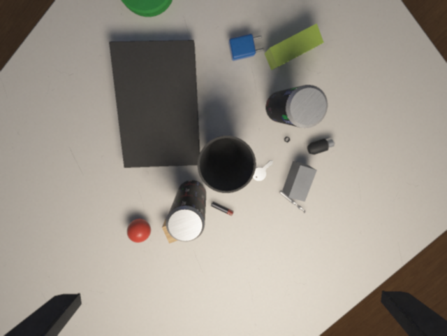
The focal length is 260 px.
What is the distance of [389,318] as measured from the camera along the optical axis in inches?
54.11

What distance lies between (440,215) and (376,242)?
137mm

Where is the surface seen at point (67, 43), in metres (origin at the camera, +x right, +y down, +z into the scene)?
(-0.249, -0.198, 0.410)

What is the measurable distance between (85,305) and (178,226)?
1.124ft

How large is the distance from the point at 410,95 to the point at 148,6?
462 mm

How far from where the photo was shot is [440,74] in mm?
449

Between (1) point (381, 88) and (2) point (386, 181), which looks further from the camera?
(2) point (386, 181)

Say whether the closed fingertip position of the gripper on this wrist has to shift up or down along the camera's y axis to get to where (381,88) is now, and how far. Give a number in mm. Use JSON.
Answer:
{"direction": "up", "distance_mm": 183}

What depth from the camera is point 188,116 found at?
420 millimetres

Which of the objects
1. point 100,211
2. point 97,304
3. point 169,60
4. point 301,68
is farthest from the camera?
point 97,304

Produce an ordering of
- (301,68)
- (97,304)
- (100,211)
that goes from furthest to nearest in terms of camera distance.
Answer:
1. (97,304)
2. (100,211)
3. (301,68)

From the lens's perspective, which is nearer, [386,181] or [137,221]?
[137,221]

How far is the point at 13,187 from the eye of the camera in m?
0.459

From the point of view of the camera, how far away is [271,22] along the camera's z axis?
1.370 feet

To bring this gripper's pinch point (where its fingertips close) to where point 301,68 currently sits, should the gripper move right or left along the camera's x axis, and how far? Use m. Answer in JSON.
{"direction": "right", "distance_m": 0.131}

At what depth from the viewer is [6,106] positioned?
16.85 inches

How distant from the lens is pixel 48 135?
17.39 inches

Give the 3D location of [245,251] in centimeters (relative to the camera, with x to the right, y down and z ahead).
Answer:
(4.2, 16.7, 51.1)

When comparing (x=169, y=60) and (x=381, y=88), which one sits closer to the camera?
(x=169, y=60)

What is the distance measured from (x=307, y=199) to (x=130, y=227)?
328mm

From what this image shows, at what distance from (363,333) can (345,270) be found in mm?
1206

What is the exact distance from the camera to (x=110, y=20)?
15.98 inches

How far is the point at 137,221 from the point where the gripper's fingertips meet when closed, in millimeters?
401

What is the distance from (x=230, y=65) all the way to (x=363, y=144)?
0.278 meters

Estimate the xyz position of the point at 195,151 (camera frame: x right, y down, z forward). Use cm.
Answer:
(-4.8, -2.9, 43.4)

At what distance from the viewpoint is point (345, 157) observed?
0.476 metres

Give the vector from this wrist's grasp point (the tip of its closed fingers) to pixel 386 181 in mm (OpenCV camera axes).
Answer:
(307, -20, 399)
